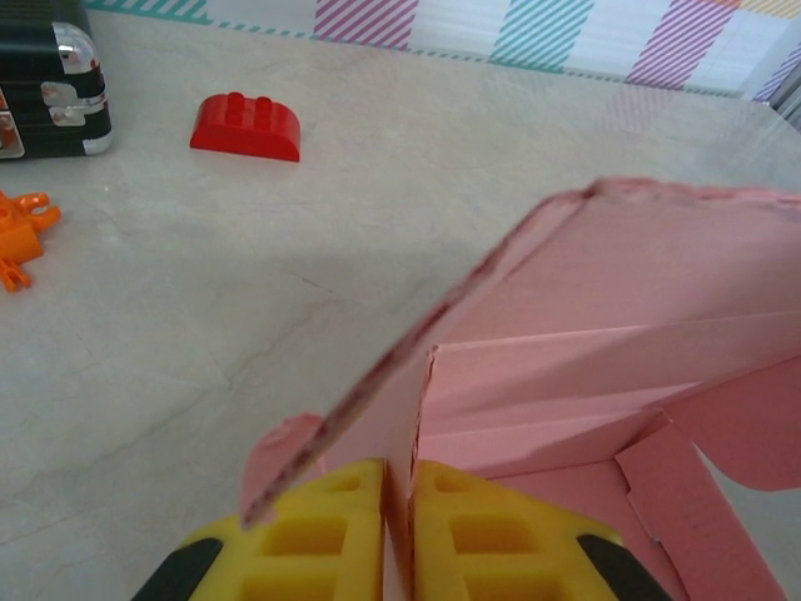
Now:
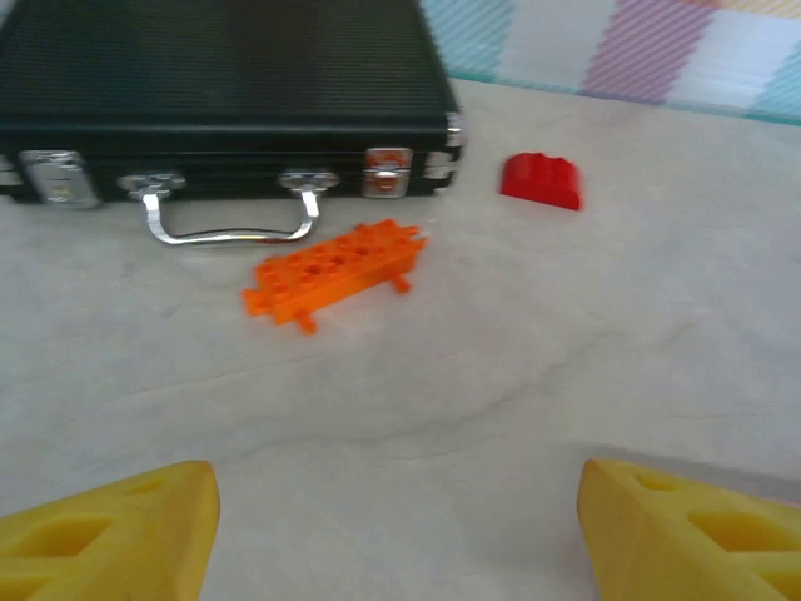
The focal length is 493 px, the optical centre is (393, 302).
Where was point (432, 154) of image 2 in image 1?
[49, 87]
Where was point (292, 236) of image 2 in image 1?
out of view
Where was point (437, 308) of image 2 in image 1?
[77, 304]
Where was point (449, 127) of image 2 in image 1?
[61, 44]
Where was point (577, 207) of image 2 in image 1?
[296, 157]
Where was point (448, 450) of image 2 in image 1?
[67, 514]
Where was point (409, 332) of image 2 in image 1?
[24, 345]
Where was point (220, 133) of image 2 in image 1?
out of view
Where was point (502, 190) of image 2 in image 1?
[193, 143]
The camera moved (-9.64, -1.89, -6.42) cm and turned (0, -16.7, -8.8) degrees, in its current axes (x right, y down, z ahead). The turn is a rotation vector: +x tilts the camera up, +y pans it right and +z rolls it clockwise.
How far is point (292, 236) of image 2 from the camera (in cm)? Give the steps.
Same point in image 1: out of view, so can't triangulate
Depth by eye ≈ 31.0 cm
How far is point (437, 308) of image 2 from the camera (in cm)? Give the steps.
Same point in image 1: (77, 304)
Lens distortion: small
Corrected for the turn = (77, 304) rotated by (0, 16.7, 8.8) degrees = (254, 272)
Parallax in x = 254 − 437 = -183 px
Pixels from centre = 254 − 393 = -139 px
Depth = (focal length × move right − pixels from centre × move ahead) / parallax = (493 × (-9.64) − (-139) × (-6.42)) / (-183) = (-4752.52 − 892.38) / (-183) = -5644.9 / (-183) = 30.8 cm
